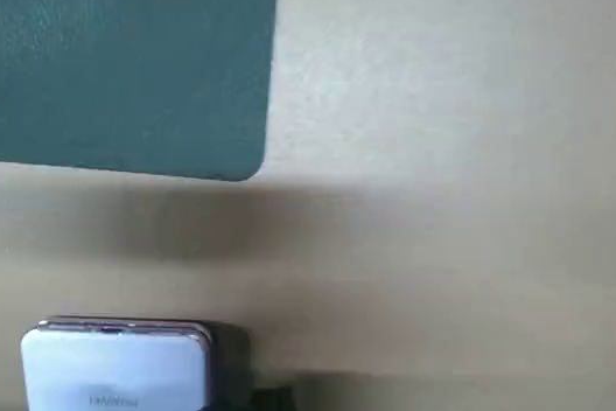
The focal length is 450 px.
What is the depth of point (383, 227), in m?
0.171
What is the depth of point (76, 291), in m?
0.180
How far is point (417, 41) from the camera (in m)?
0.155
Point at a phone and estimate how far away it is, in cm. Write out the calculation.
Position in the image: (114, 388)
Edge pixels: (26, 401), (217, 372)
Span in pixels = sqrt((217 - 26)^2 + (401 - 372)^2) = 193 px
True span: about 7.7 cm
Distance from the camera = focal length * true span / span in pixels = 450 * 7.7 / 193 = 18.0 cm
